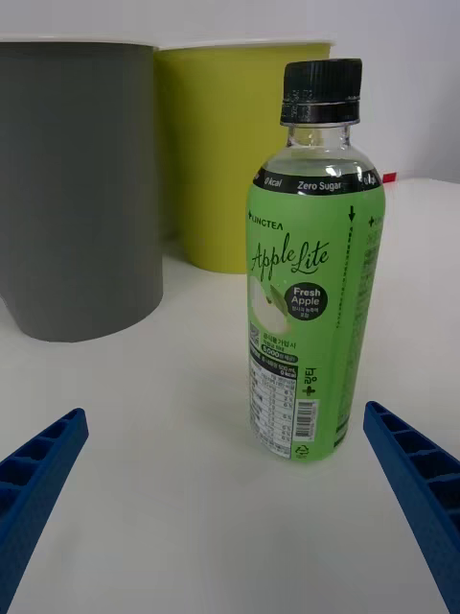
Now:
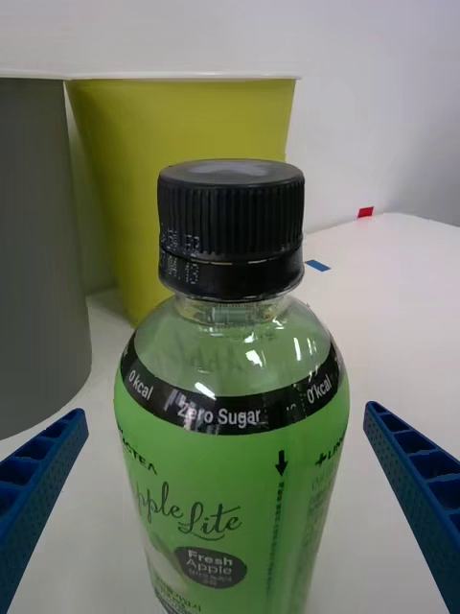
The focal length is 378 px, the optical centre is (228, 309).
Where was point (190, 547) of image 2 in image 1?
[296, 284]
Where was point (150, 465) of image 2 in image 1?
[279, 225]
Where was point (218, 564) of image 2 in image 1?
[311, 296]
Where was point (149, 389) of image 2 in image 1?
[279, 181]
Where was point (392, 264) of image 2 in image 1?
[415, 217]
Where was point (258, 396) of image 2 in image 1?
[339, 176]
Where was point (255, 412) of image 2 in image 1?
[338, 183]
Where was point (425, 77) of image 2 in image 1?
[446, 46]
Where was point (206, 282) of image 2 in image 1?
[314, 115]
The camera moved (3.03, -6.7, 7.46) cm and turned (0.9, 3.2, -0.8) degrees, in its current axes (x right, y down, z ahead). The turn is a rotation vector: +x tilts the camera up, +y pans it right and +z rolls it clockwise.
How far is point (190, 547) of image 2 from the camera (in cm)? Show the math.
Match in image 1: (296, 284)
Lens distortion: small
With the camera's turn undone = (296, 284) rotated by (-0.9, -3.2, 0.8) degrees = (275, 291)
Parallax in y = 291 - 547 = -256 px
Pixels from centre = 291 - 309 = -18 px
Depth = (focal length * move down - pixels from centre * move ahead) / parallax = (378 * (-6.7) - (-18) * 7.46) / (-256) = (-2532.6 - (-134.28)) / (-256) = -2398.32 / (-256) = 9.4 cm
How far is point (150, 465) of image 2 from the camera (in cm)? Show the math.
Match in image 1: (279, 225)
Lens distortion: small
With the camera's turn undone = (279, 225) rotated by (-0.9, -3.2, 0.8) degrees = (259, 232)
Parallax in y = 232 - 465 = -233 px
Pixels from centre = 232 - 309 = -77 px
Depth = (focal length * move down - pixels from centre * move ahead) / parallax = (378 * (-6.7) - (-77) * 7.46) / (-233) = (-2532.6 - (-574.42)) / (-233) = -1958.18 / (-233) = 8.4 cm
